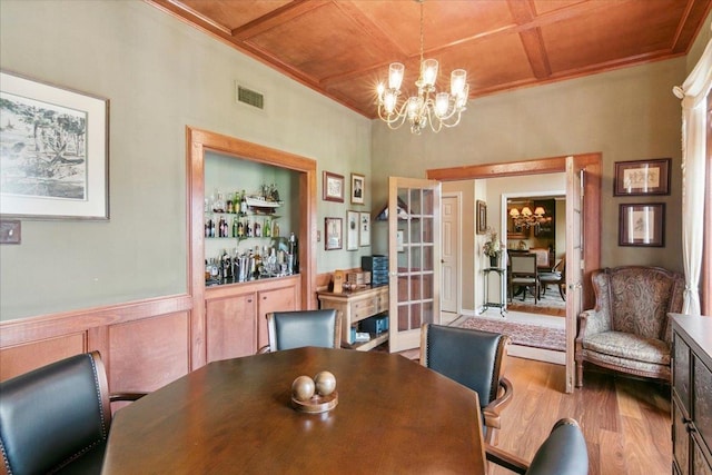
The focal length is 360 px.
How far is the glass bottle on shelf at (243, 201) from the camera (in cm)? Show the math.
Edges: (243, 189), (243, 213)
Real size ≈ 24.5 cm
Size in the image = 213 − 189 = 24 px
Distance from the camera = focal length × real size / size in the image = 360 × 24.5 / 24 = 367.5 cm
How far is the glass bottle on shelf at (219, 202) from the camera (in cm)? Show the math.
Edges: (218, 190), (218, 212)
Real size ≈ 21.9 cm
Size in the image = 212 − 190 = 22 px
Distance from the camera = focal length × real size / size in the image = 360 × 21.9 / 22 = 358.4 cm
